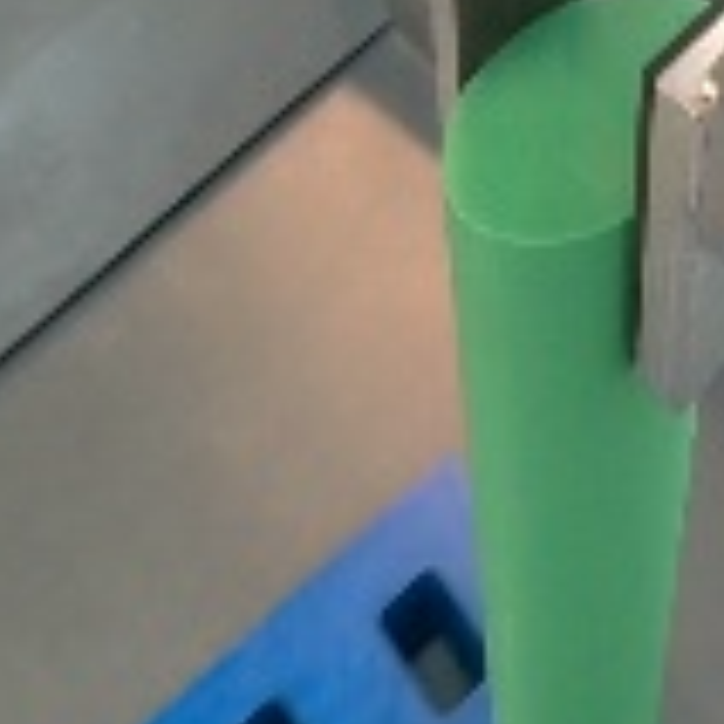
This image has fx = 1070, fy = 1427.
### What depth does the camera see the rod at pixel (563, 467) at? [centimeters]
15.3 centimeters.

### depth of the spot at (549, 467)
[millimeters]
154 millimeters.

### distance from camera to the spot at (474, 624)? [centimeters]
40.9 centimeters.

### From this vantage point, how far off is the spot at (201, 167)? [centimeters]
59.6 centimeters.

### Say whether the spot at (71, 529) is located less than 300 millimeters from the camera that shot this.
No.

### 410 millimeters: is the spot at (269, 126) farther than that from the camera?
Yes.

